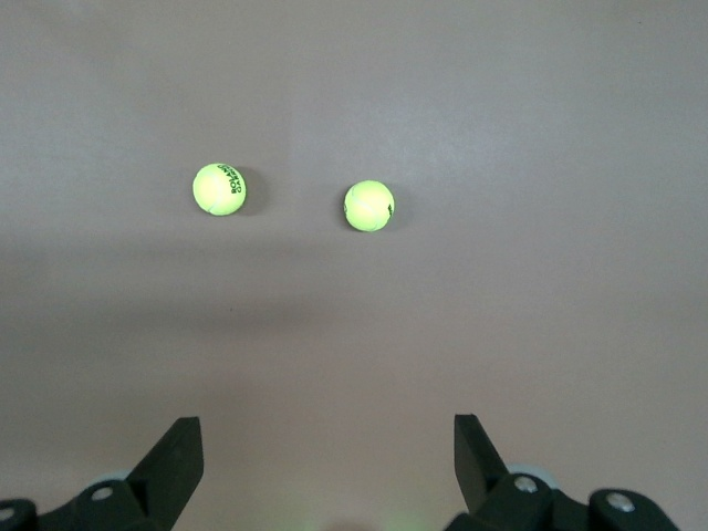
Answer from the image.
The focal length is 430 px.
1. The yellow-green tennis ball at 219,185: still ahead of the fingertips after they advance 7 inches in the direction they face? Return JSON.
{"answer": true}
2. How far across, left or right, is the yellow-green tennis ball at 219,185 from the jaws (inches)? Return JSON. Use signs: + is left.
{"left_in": 6.3}
